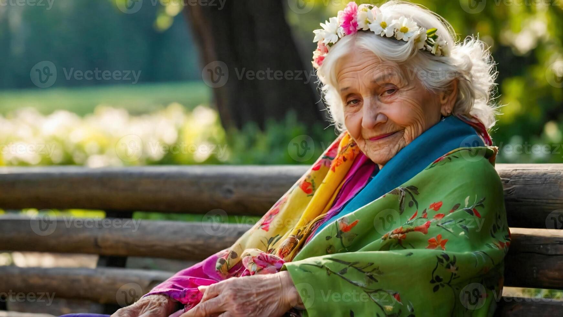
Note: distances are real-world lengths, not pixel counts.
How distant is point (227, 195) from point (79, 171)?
1555mm

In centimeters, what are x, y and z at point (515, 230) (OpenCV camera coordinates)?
(95, 29, 454)

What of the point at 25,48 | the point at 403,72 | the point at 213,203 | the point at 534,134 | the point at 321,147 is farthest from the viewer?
the point at 25,48

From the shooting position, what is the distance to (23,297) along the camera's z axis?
25.6ft

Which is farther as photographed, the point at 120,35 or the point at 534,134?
the point at 120,35

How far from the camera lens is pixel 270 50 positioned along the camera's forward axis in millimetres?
13359

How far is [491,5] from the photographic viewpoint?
1359cm

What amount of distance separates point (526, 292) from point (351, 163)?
2.03m

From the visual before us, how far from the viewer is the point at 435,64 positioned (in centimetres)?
445

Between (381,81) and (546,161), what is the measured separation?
459cm

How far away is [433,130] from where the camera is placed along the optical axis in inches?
172

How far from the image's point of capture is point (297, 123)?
1305 centimetres

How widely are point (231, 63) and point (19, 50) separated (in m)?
49.4

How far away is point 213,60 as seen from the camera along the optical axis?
13562 mm

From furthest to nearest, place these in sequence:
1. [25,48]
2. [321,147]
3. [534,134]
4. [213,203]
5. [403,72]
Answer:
[25,48] → [534,134] → [321,147] → [213,203] → [403,72]

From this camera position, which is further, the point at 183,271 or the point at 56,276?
the point at 56,276

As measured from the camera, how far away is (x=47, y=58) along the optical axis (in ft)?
198

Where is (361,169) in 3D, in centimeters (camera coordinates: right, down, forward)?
(36, 5, 493)

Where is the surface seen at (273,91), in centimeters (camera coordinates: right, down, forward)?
(-10, -81, 1355)

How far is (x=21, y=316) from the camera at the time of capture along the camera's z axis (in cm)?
679

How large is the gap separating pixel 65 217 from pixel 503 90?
10.3m

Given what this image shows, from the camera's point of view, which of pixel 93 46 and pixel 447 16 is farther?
pixel 93 46

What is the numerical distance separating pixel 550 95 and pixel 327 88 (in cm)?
1205
